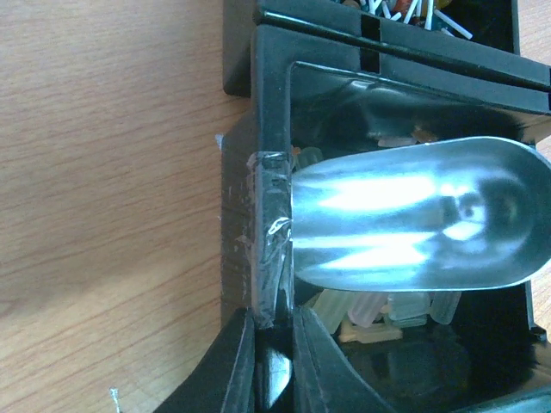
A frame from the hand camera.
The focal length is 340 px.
**Based on this wrist cam shot, is the silver metal scoop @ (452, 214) left of where the TCP is now?**
no

**What is the depth gap between the gripper fingertips and the silver metal scoop, along the approach direction only (centimeters)?**
5.1

**To get the silver metal scoop straight ahead of the gripper, up or down in its camera view?**
up

